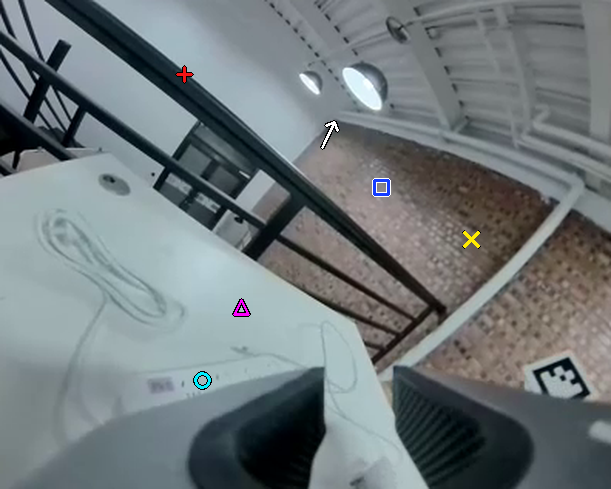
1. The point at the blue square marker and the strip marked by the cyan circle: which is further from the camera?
point at the blue square marker
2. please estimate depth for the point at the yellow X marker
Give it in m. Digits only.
1.77
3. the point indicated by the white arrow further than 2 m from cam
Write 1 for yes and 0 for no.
1
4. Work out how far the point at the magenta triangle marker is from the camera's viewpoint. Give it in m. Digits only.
0.40
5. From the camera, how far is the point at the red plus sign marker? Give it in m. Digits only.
0.57
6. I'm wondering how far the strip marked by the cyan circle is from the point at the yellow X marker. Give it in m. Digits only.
2.23
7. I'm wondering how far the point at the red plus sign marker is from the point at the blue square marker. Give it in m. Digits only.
2.79
